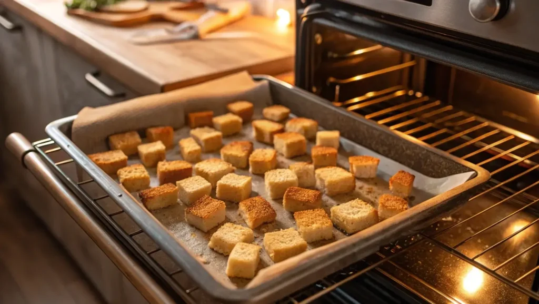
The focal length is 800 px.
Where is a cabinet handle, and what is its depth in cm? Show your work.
Location: (102, 85)
Opposite edges: (85, 74), (122, 96)
Apparent size = sqrt((122 - 85)^2 + (96 - 74)^2) = 43 px
Actual size: about 10.5 cm
Distance from the camera = focal length * actual size / apparent size = 800 * 10.5 / 43 = 195.3 cm
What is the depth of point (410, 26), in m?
1.42
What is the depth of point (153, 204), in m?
1.46
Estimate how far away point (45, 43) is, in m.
2.28
